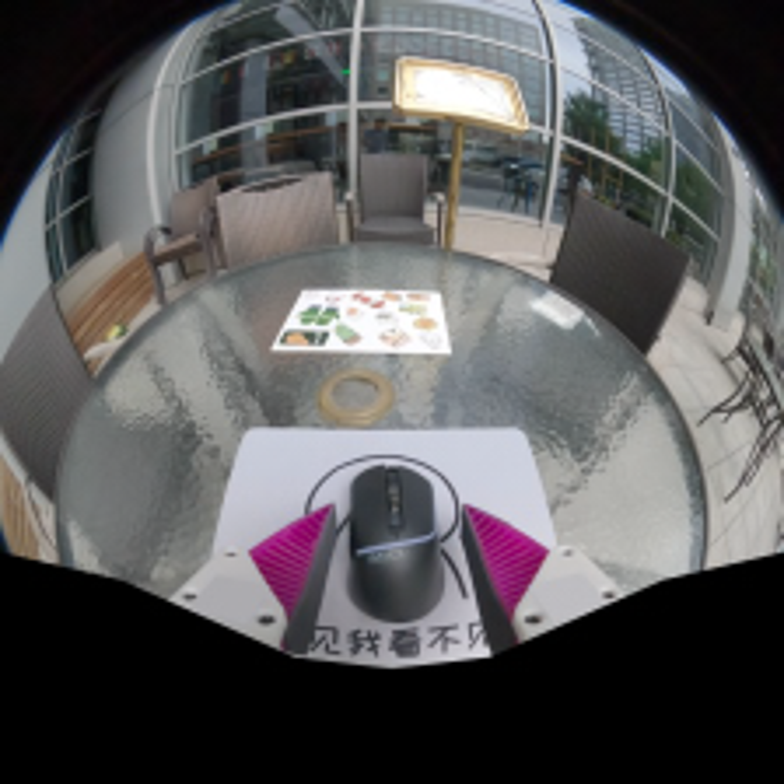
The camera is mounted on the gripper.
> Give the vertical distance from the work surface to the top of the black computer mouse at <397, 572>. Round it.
4 centimetres.
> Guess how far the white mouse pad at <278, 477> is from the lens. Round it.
24 centimetres.
